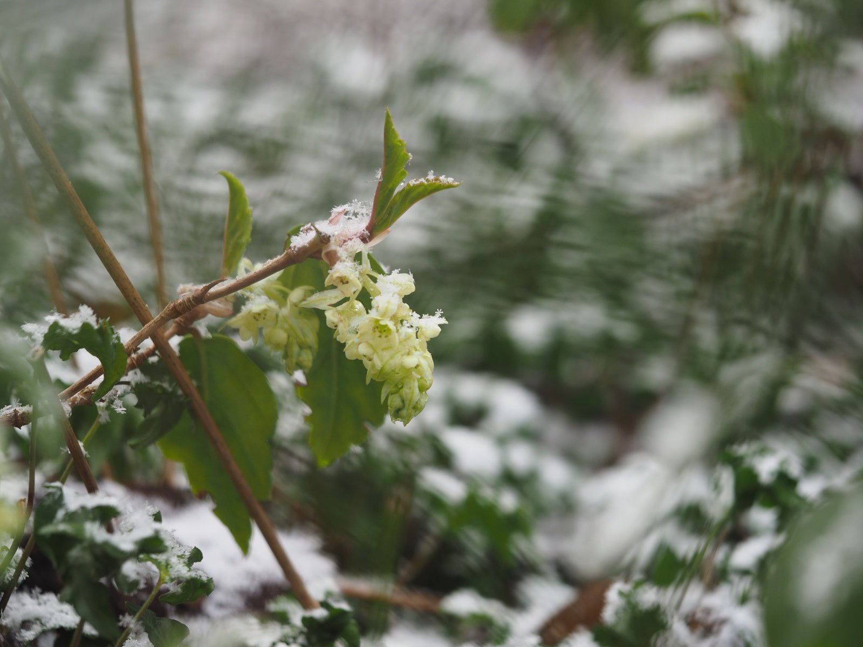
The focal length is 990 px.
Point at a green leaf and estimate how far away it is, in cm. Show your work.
Location: (235, 422)
Edges: (218, 335), (244, 550)
Size in pixels = √((244 - 218)² + (550 - 335)²) = 217 px
True size ≈ 6.0 cm
Depth = focal length · true size / size in pixels = 990 · 6.0 / 217 = 27.4 cm
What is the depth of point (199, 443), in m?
0.273
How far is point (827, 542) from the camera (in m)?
0.201
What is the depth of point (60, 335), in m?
0.226
